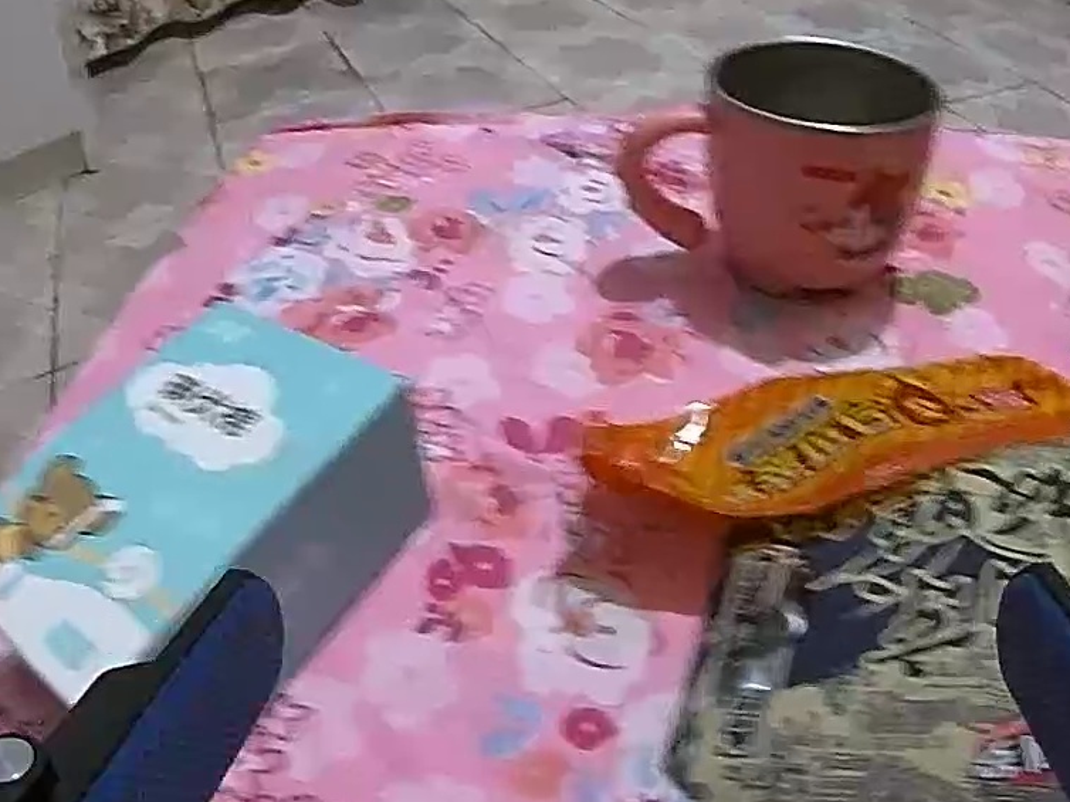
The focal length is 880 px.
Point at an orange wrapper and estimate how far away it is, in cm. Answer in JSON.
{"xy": [832, 427], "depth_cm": 21.5}
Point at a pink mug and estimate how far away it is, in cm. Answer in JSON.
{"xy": [811, 180], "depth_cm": 25.6}
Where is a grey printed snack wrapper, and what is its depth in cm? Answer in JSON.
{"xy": [897, 680], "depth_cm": 16.3}
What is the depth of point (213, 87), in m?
1.611
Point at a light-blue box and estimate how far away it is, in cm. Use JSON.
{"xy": [183, 481], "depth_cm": 17.0}
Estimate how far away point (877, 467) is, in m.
0.203
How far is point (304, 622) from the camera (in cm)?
18.3
